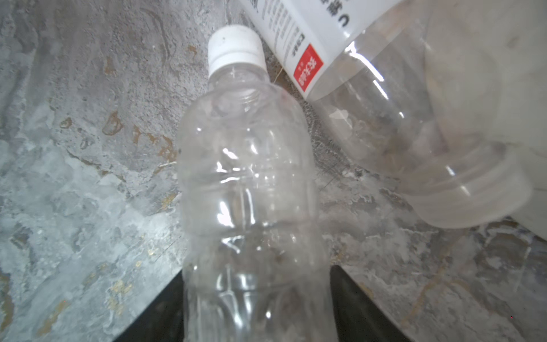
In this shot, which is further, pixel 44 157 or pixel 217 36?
pixel 44 157

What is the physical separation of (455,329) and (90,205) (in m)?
0.229

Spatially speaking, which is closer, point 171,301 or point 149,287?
point 171,301

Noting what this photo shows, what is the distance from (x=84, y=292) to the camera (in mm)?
116

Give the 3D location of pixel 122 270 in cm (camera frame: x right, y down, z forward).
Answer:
(-8.4, 6.0, 11.7)

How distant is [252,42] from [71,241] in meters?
0.156

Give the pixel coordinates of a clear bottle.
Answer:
(248, 183)

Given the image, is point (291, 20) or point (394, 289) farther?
point (394, 289)

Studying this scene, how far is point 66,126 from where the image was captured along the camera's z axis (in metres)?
0.134

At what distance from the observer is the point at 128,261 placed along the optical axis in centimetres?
11.8

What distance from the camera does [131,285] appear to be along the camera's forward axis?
0.116 m

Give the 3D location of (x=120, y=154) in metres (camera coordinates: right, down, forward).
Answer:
(-0.094, -0.008, 0.129)

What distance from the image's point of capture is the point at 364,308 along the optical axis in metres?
0.065

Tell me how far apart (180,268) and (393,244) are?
130mm

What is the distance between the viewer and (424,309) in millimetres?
110

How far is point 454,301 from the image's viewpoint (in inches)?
4.33

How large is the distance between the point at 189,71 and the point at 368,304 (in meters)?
0.158

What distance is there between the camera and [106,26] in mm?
146
